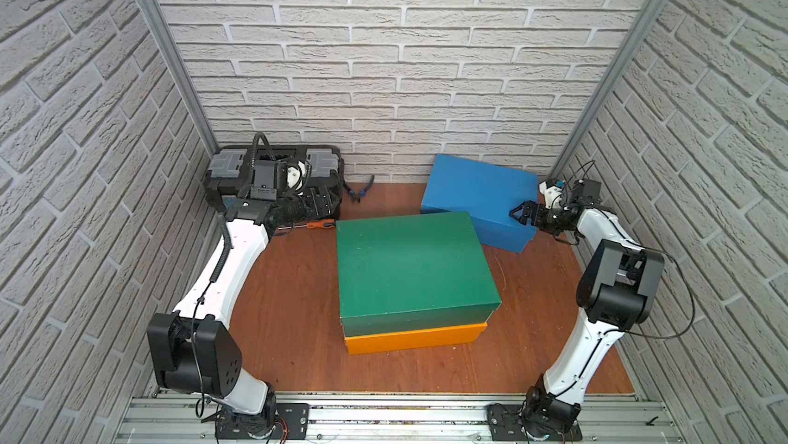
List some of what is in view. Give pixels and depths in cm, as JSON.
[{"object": "orange shoebox", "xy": [356, 344], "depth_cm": 78.3}, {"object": "aluminium base rail", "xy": [381, 419], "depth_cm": 77.2}]
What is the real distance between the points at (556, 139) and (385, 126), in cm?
58.0
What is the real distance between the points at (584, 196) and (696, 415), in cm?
50.8
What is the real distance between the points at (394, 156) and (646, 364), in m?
0.908
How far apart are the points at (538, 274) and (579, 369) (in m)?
0.421
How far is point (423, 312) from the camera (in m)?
0.682
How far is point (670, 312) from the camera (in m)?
0.761
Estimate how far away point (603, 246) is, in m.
0.568
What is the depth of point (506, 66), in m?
0.931
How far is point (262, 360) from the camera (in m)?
0.842
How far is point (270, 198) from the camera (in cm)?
62.6
